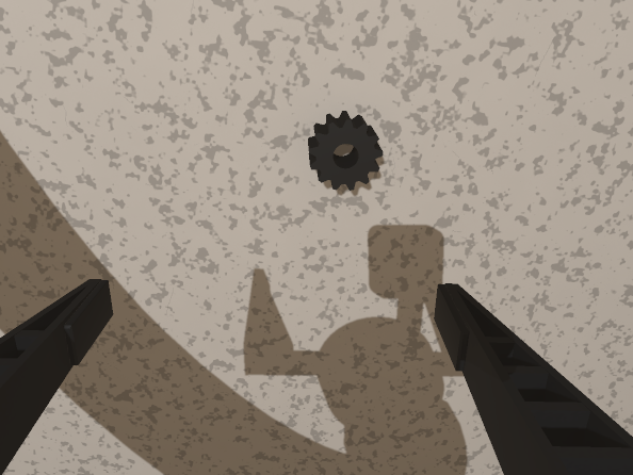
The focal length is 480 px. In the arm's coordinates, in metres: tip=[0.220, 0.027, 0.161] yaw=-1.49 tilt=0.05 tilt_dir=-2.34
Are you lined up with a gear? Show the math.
Gear: at (350, 162)
Spot straight below the gripper: (283, 146)
Offset right in the picture ≈ 0.037 m
Offset up in the picture ≈ -0.005 m
Picture right, in the arm's axes = (cos(yaw), sin(yaw)) = (cos(-1.49), sin(-1.49)) = (0.081, -0.997)
Picture up, in the arm's axes = (-sin(yaw), cos(yaw)) = (0.997, 0.081)
Move = offset right * picture right + offset up * picture up = 0.037 * (0.081, -0.997) + (-0.005) * (0.997, 0.081) = (-0.002, -0.037) m
New position = tip + move = (0.220, 0.027) + (-0.002, -0.037) = (0.218, -0.010) m
Distance to move = sqrt((-0.002)^2 + (-0.037)^2) = 0.037 m
Lined up (within 0.02 m)? 0.037 >= 0.02, so no
